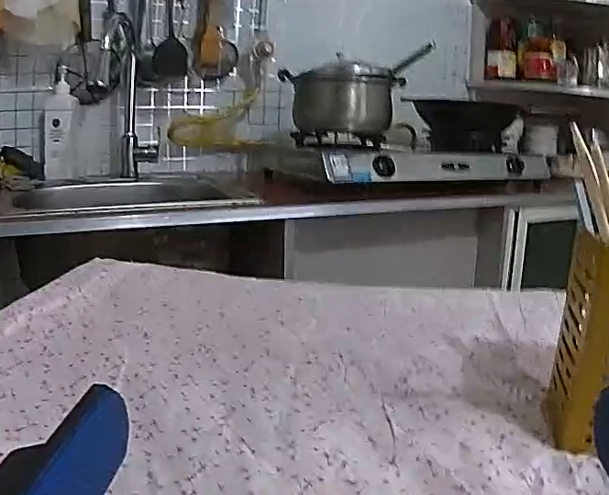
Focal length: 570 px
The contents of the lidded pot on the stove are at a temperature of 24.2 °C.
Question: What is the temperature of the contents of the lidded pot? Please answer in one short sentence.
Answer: The contents of the lidded pot are at 24.2 °C.

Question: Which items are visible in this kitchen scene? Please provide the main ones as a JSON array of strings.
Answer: ["sink", "faucet", "white pump bottle", "hanging utensils", "gas stove", "lidded pot", "black wok", "jars on a shelf", "table with floral cloth", "yellow slotted holder", "chopsticks", "blue gripper fingers"]

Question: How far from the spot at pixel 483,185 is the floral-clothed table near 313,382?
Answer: 112.1 centimetres

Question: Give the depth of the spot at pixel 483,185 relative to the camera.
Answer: 137.4 centimetres

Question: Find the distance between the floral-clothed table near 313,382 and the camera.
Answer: 37.6 centimetres

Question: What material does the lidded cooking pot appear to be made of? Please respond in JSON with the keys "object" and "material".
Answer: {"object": "lidded cooking pot", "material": "metal"}

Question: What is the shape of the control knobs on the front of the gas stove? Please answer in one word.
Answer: Round

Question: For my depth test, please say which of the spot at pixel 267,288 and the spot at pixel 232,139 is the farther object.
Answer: the spot at pixel 232,139

